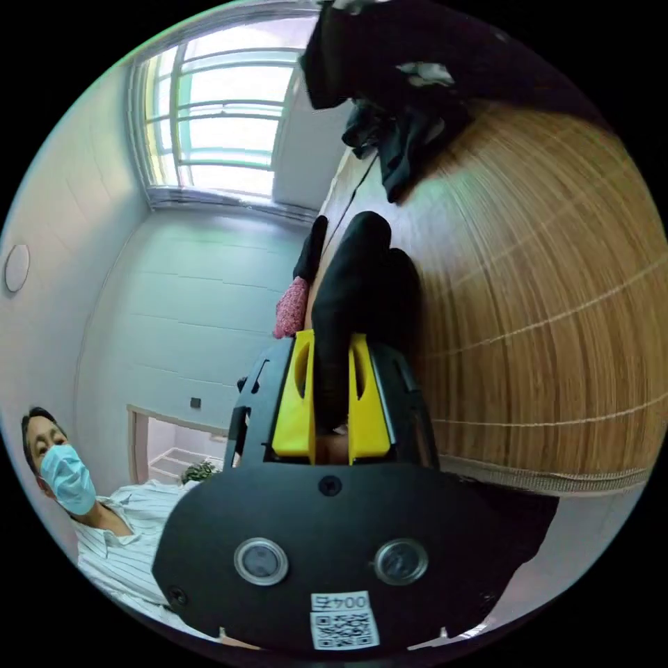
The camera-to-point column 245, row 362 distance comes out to 7.5 feet.
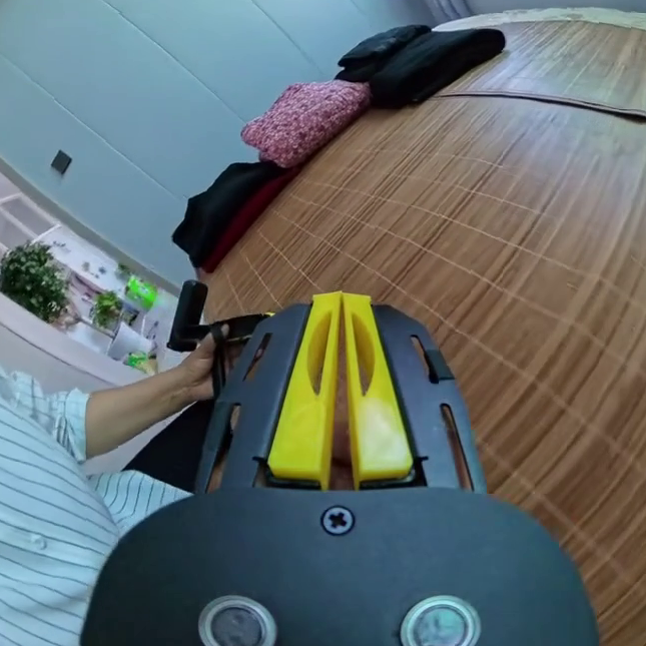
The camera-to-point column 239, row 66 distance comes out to 4.4 feet.
